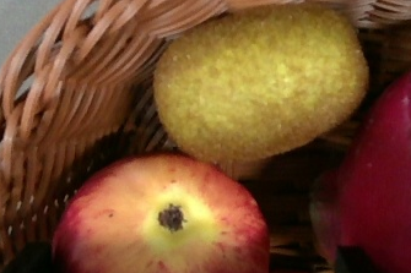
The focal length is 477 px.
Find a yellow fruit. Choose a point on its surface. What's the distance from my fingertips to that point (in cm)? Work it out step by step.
Where the fingertips would meet: pixel (196, 272), depth: about 16.4 cm
Yellow fruit: pixel (258, 82), depth: about 13.0 cm
Forward = object depth - fingertip depth = 13.0 - 16.4 = -3.4 cm
Right of the fingertips: about 1.9 cm
Down from the fingertips: about -6.5 cm
Straight-line distance = sqrt(forward^2 + right^2 + down^2) = sqrt((-3.4)^2 + 1.9^2 + (-6.5)^2) = 7.6 cm
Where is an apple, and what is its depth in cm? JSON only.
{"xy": [162, 261], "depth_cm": 13.3}
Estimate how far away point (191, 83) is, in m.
0.134
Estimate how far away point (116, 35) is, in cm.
13.4
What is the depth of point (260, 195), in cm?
19.9
